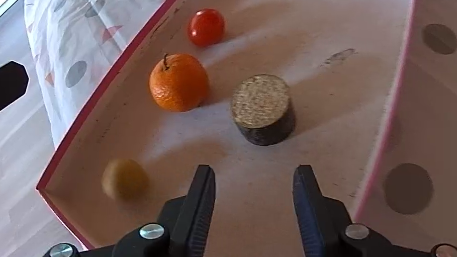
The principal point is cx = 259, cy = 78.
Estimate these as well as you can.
- Report x, y, z in millimeters for the brown cut cylinder, relative to the camera, with axes x right, y down, z forward.
= (6, 11, 168)
